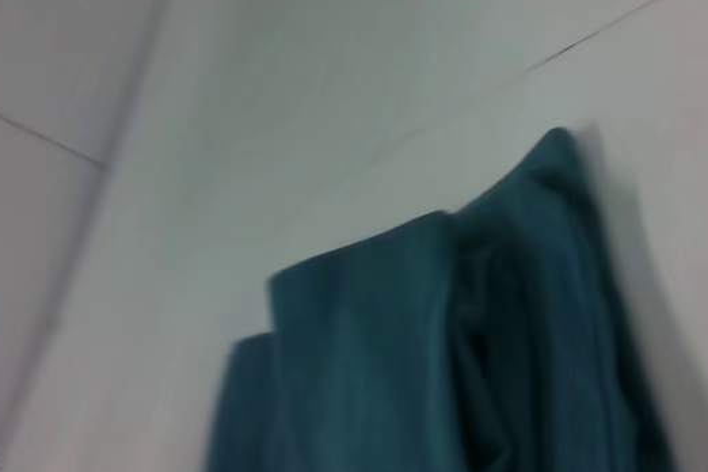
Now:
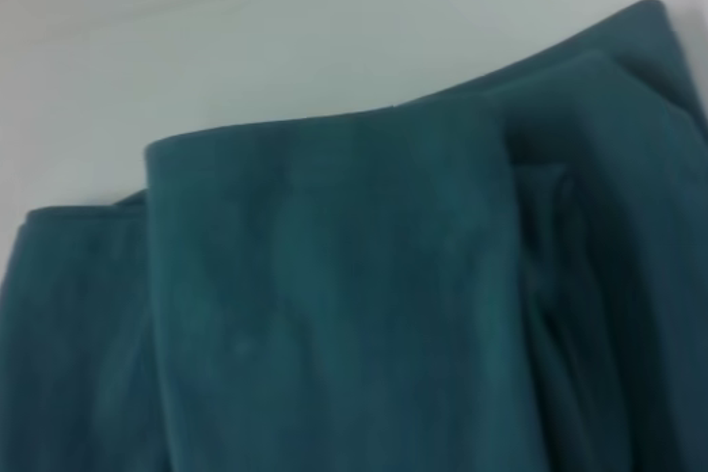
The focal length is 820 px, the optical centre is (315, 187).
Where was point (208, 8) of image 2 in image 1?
[320, 184]
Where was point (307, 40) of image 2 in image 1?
[375, 193]
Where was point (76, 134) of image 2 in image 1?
[253, 287]
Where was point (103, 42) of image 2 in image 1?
[263, 221]
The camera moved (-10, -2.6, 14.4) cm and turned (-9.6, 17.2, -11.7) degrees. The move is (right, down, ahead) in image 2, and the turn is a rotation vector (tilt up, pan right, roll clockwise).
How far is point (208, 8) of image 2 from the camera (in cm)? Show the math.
Same point in image 1: (320, 184)
Lens distortion: small
With the camera's turn undone = (320, 184) rotated by (9.6, -17.2, 11.7) degrees = (81, 17)
Parallax in x = 81 − 208 = -127 px
Pixels from centre = 81 − 315 = -234 px
Depth = (focal length × move right − pixels from centre × move ahead) / parallax = (820 × (-10) − (-234) × 14.4) / (-127) = (-8200 − (-3369.6)) / (-127) = -4830.4 / (-127) = 38.0 cm
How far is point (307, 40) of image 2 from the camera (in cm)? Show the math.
Same point in image 1: (375, 193)
Lens distortion: small
With the camera's turn undone = (375, 193) rotated by (9.6, -17.2, 11.7) degrees = (138, 40)
Parallax in x = 138 − 307 = -169 px
Pixels from centre = 138 − 315 = -177 px
Depth = (focal length × move right − pixels from centre × move ahead) / parallax = (820 × (-10) − (-177) × 14.4) / (-169) = (-8200 − (-2548.8)) / (-169) = -5651.2 / (-169) = 33.4 cm
